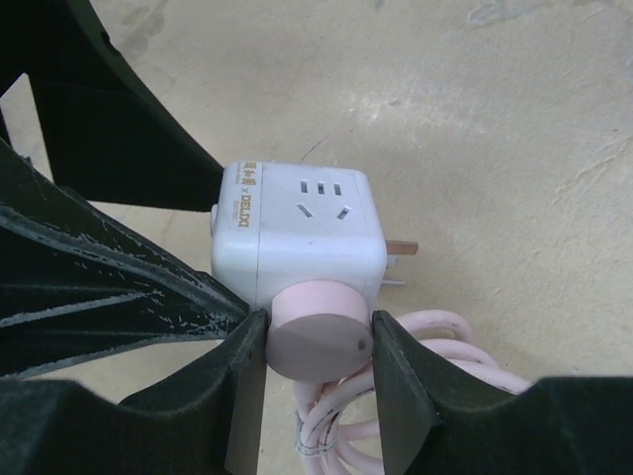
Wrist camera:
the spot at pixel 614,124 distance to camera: 18.4 cm
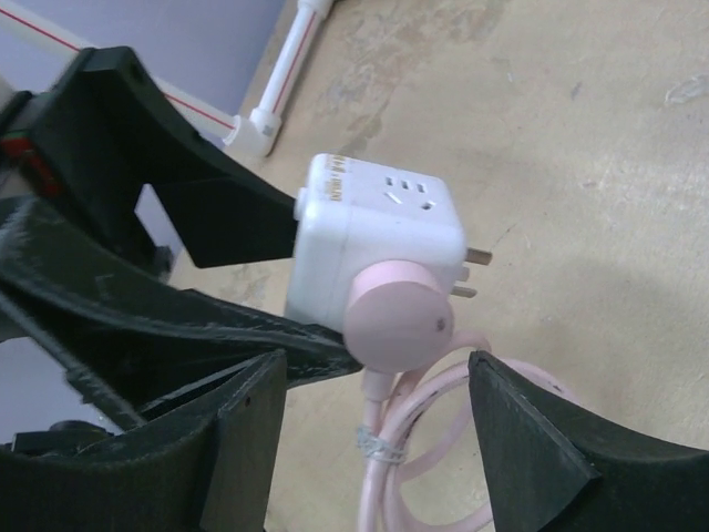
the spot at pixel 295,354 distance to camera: 17.1 cm
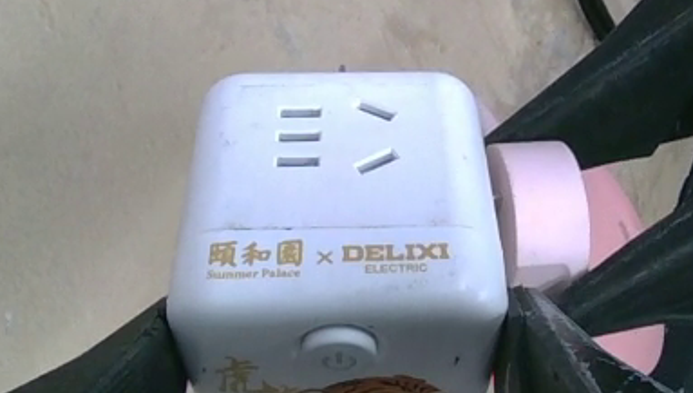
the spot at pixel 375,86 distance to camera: 14.9 cm
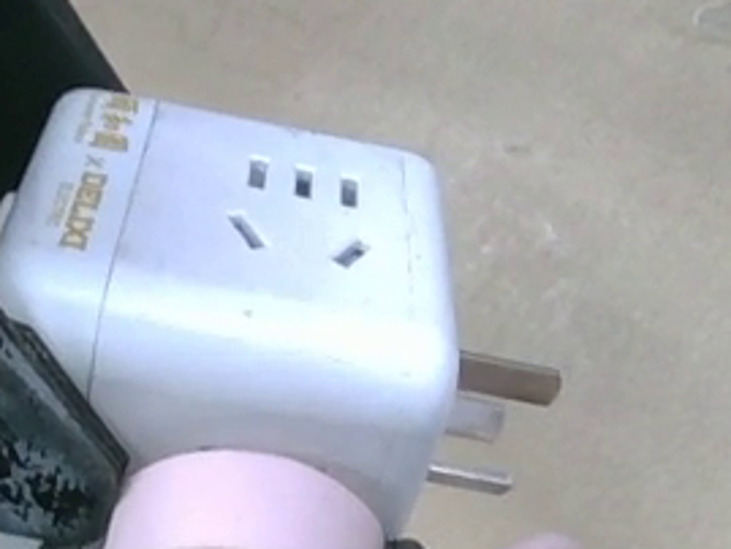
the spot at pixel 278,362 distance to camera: 13.3 cm
